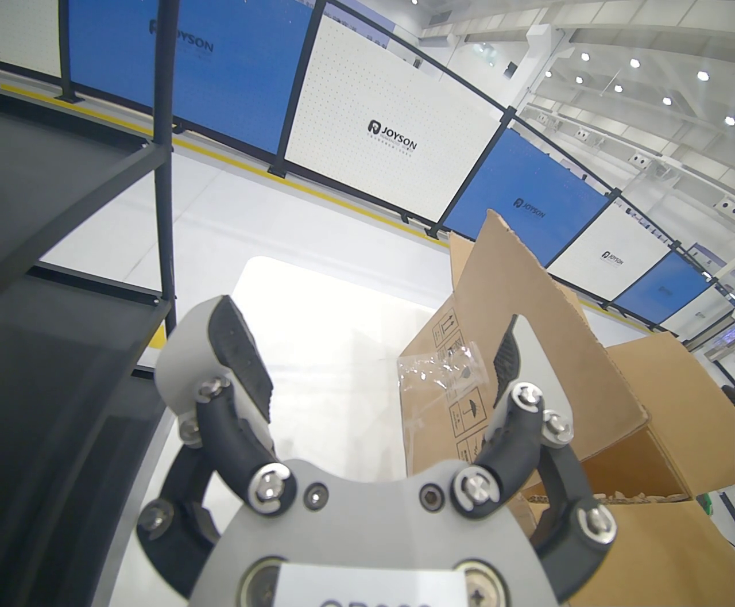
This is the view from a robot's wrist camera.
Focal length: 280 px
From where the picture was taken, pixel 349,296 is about 52 cm away.
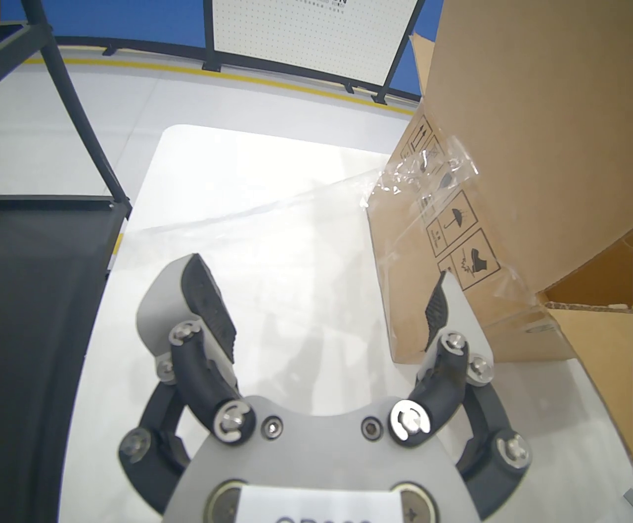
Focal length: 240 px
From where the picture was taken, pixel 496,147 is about 14 cm away.
